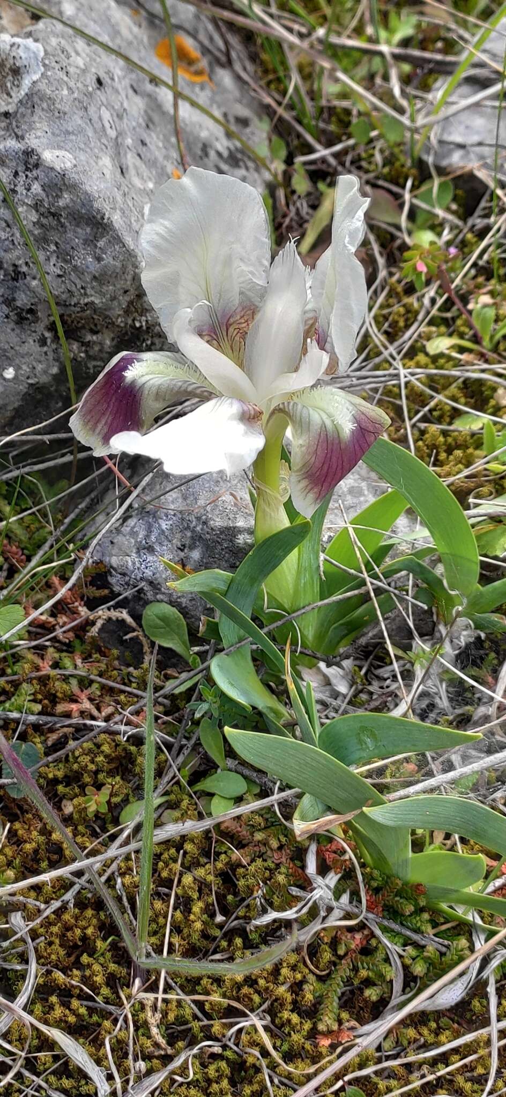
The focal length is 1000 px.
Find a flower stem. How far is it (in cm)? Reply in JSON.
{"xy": [273, 518], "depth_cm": 29.9}
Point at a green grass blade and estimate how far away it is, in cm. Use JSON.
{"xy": [146, 817], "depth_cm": 26.4}
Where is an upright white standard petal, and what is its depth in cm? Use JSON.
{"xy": [341, 275], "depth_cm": 26.5}
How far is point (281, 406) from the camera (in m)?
0.28
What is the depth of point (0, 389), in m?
0.37
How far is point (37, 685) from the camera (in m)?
0.35
